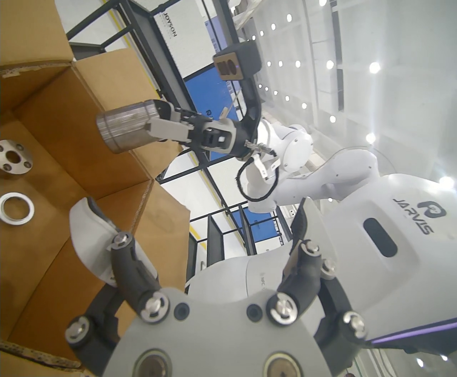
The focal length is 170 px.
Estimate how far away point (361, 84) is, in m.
3.612
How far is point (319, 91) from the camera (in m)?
4.544
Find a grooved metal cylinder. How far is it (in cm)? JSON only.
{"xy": [122, 127], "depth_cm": 20.0}
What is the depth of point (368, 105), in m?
3.702
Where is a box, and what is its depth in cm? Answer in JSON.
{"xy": [53, 97], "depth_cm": 25.7}
